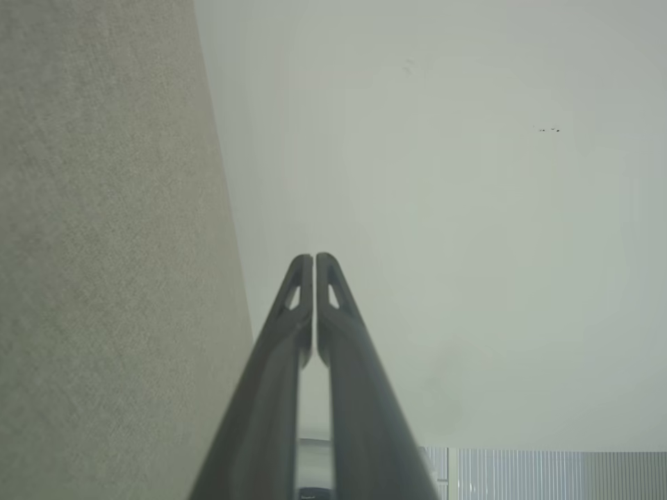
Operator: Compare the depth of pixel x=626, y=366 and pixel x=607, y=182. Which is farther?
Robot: Looks like pixel x=626, y=366.
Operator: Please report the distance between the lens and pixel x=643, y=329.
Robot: Approximately 756 mm.
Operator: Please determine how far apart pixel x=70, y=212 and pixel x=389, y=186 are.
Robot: It comes to 549 mm.
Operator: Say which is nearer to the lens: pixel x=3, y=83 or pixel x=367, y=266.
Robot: Pretty sure it's pixel x=3, y=83.
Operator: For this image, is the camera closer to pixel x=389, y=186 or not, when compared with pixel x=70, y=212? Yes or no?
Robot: No.
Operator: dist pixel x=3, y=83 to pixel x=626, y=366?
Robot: Roughly 1137 mm.
